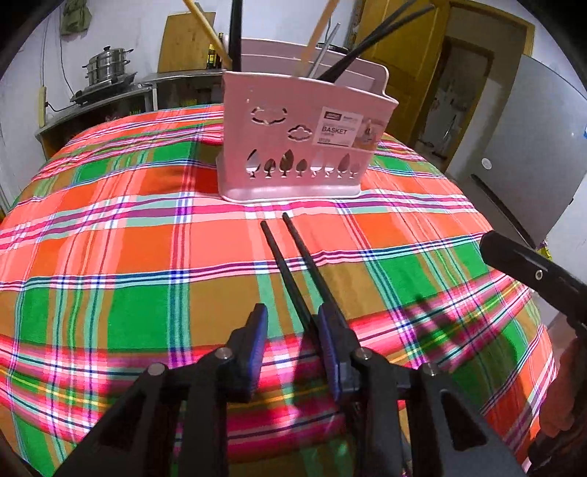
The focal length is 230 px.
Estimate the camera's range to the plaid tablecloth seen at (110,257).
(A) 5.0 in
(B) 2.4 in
A
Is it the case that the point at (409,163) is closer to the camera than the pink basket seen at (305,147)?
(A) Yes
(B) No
B
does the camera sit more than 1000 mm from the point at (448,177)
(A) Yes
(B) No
A
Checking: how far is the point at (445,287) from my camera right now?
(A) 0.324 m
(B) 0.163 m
B
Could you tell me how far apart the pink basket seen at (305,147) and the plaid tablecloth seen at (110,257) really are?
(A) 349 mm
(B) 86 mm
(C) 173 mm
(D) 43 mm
C
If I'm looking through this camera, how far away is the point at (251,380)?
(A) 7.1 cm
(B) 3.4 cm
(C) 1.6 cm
A
